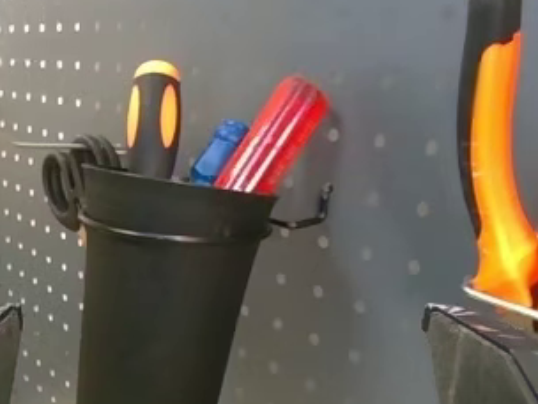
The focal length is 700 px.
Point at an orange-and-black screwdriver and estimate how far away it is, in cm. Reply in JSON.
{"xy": [154, 94], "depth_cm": 32.4}
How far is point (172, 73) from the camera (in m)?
0.33
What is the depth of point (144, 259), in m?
0.27
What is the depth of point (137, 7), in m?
0.41
